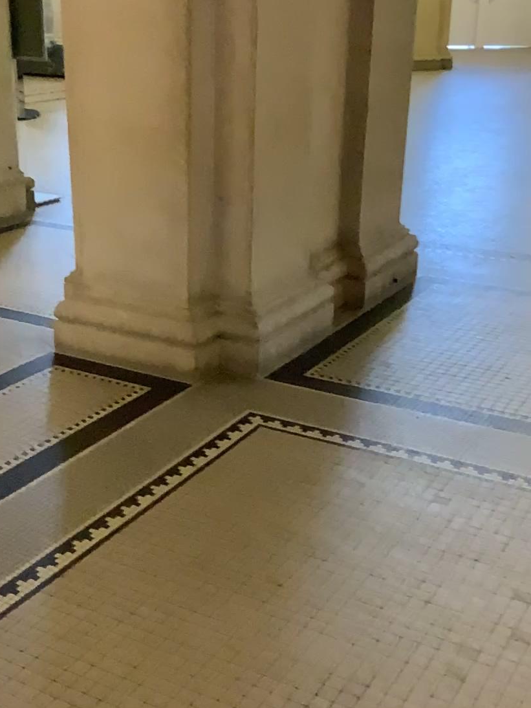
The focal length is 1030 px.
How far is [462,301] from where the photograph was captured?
5.02m

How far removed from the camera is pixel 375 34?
15.1 feet

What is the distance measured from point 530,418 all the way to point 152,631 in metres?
1.84

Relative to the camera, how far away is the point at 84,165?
417 centimetres

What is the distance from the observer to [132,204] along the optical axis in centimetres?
406

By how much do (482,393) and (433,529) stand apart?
1.11 meters

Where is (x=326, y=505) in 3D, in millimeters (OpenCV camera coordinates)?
(185, 458, 3121)

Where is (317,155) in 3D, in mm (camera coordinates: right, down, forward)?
(216, -833, 4385)

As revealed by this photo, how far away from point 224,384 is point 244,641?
65.2 inches

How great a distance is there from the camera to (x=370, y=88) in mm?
4587

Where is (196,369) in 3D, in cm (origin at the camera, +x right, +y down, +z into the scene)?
(-28, 6, 408)

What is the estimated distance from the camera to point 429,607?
2626mm

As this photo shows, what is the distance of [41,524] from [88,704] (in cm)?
82

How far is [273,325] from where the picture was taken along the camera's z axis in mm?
4306

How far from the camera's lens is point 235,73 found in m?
3.91

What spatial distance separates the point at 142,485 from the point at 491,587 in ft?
3.63

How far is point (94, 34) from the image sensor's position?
393 centimetres
